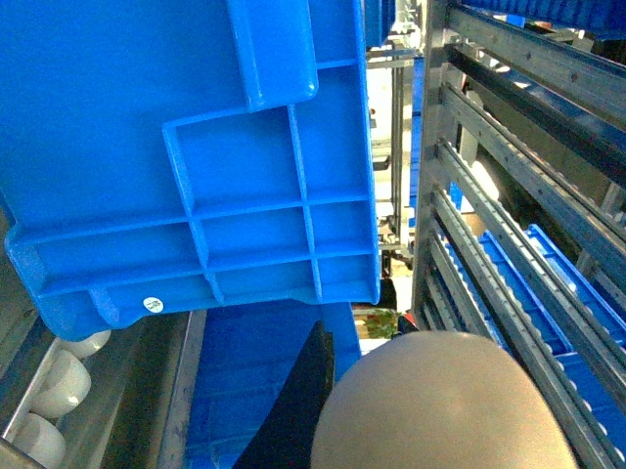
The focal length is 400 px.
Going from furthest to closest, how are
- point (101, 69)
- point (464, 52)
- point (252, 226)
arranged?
point (464, 52)
point (252, 226)
point (101, 69)

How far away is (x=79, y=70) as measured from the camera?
0.146 m

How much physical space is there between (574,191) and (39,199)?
2.018 ft

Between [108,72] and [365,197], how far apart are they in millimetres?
112

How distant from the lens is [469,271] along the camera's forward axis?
100.2cm

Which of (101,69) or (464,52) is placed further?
(464,52)

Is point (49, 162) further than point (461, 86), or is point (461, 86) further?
point (461, 86)

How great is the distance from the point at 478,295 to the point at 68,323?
986mm

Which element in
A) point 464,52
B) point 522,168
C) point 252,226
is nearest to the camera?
point 252,226

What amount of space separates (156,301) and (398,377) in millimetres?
158

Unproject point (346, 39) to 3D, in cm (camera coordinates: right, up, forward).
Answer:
(0.9, 7.7, 14.8)

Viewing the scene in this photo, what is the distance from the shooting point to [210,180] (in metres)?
0.170

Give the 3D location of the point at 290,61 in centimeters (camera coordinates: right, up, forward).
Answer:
(-1.1, 6.3, 13.6)

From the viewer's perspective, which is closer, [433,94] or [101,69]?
[101,69]

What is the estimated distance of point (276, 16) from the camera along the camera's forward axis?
129 mm

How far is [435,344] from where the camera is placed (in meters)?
0.075

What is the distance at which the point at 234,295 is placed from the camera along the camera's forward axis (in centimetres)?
20.0

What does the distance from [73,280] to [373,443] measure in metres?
0.173

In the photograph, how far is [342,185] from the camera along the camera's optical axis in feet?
0.574

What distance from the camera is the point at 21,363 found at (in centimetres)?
22.9

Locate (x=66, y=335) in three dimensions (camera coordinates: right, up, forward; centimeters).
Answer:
(-12.4, -4.5, 18.9)

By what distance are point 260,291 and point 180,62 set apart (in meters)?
0.110

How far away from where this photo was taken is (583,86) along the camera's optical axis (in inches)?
18.99
